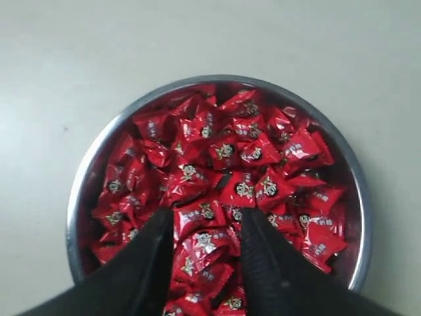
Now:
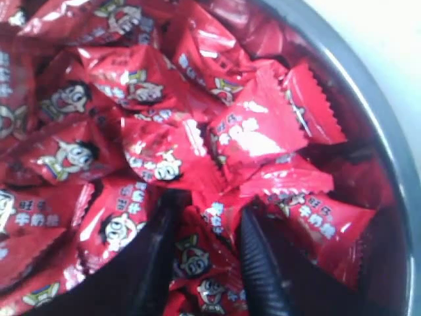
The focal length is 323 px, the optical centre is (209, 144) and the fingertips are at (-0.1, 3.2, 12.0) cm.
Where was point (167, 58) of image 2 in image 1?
[265, 123]
